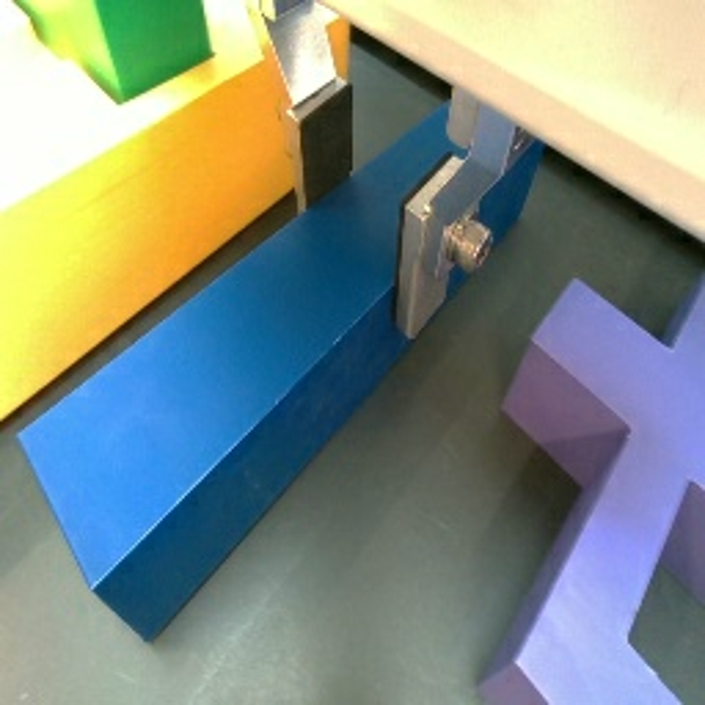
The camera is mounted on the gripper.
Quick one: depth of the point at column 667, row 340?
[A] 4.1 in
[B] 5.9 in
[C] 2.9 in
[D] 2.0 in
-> B
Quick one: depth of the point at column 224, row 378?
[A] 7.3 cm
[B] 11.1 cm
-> B
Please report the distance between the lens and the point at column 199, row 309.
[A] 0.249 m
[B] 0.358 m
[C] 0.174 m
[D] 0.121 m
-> D
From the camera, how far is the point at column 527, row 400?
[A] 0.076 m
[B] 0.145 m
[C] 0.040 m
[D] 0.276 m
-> B
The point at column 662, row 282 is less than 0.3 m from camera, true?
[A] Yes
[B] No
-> A
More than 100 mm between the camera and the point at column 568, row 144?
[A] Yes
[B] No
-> B
